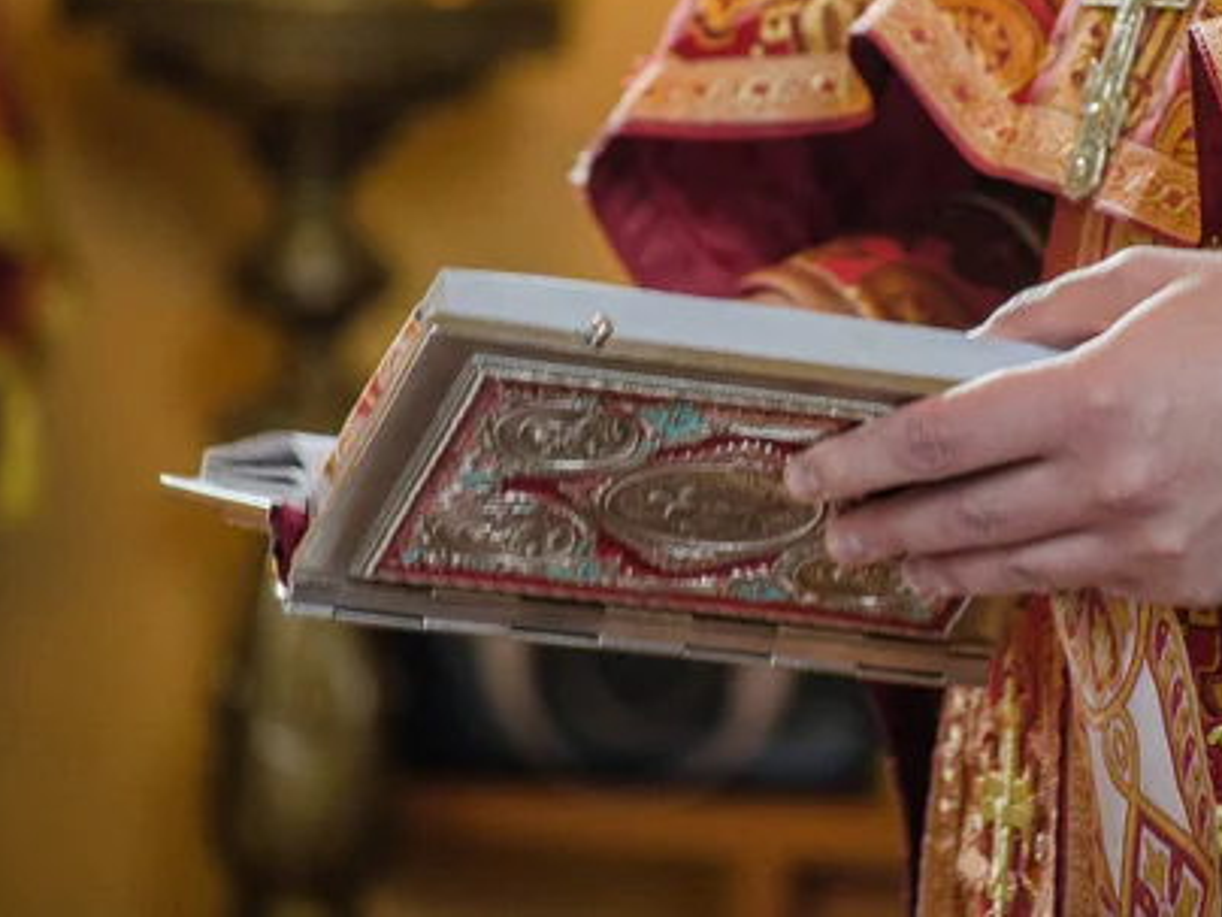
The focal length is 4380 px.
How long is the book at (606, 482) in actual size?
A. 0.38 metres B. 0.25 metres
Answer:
B
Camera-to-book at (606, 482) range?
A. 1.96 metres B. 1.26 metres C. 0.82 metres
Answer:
B
